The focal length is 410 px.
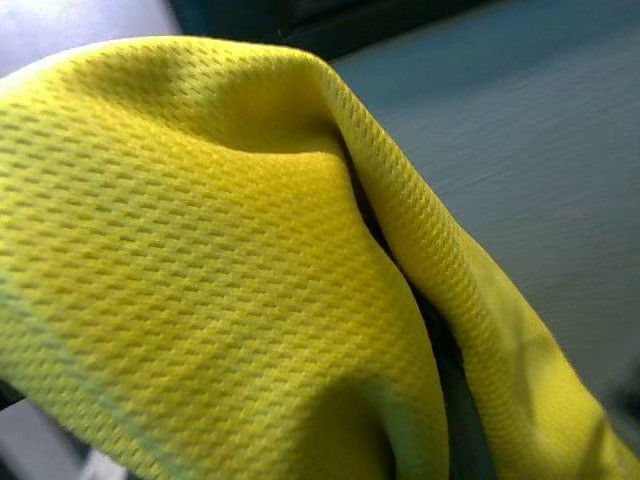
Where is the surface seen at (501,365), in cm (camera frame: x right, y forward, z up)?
(3.2, 7.0, -2.3)

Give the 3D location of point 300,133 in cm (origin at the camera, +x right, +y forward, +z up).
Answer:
(-0.3, 6.2, 1.6)

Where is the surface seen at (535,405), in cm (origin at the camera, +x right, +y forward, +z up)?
(4.1, 7.6, -3.2)

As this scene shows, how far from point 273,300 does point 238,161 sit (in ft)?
0.063

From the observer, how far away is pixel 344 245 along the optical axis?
0.058 metres

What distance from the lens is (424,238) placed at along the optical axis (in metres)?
0.065

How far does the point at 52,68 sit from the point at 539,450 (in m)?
0.099

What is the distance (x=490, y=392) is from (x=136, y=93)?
73mm

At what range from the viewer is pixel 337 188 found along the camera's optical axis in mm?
60

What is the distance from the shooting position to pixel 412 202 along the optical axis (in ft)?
0.210

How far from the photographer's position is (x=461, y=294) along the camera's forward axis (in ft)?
0.220

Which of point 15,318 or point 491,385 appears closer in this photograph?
point 15,318

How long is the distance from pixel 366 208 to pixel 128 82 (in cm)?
3.8

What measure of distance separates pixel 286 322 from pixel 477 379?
0.125ft

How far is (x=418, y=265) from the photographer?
66 millimetres

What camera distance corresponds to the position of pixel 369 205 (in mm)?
65

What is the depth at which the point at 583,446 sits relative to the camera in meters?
0.080

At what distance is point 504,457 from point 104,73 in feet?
0.296

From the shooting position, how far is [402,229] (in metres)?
0.065
